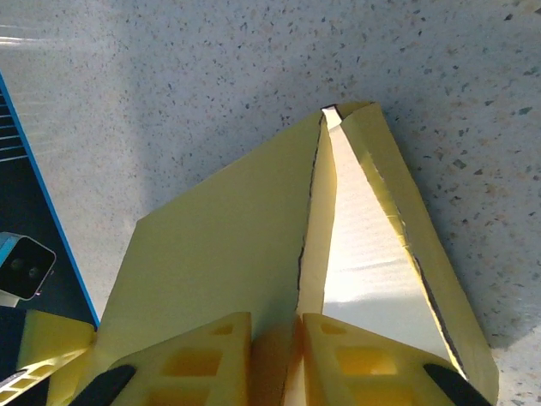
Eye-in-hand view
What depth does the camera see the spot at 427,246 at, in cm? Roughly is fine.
13 cm
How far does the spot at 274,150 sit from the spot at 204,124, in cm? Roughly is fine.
12 cm
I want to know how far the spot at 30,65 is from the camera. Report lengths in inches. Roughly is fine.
17 in
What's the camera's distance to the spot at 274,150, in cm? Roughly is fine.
14 cm
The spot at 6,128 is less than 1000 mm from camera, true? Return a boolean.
true
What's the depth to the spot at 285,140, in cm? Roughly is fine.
13 cm
